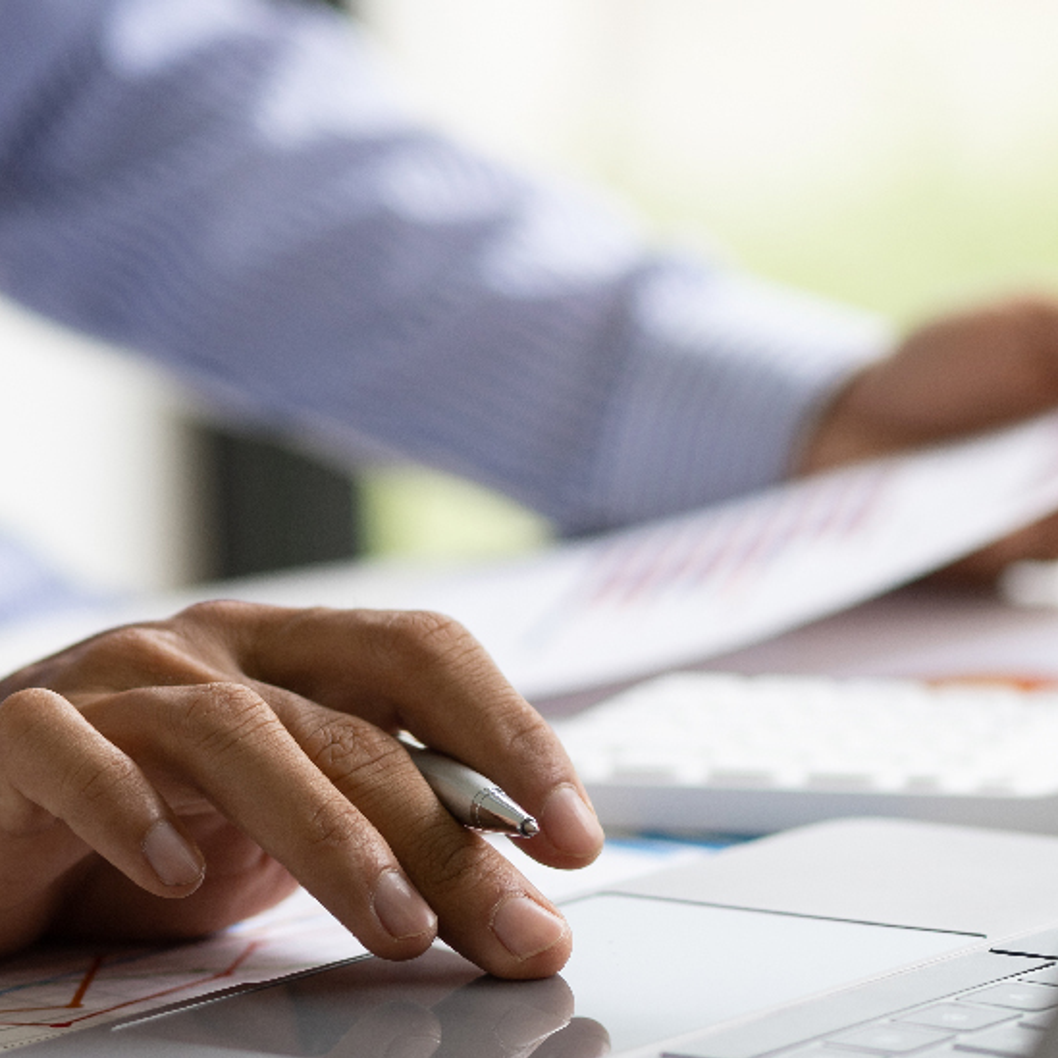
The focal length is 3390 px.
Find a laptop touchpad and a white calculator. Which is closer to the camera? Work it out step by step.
Laptop touchpad: at (559, 1012), depth: about 55.7 cm
White calculator: at (877, 750), depth: about 78.6 cm
Depths: 55.7 < 78.6
Closer to the camera: laptop touchpad
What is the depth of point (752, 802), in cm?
75.0
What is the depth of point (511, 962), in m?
0.577
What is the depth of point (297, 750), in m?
0.598
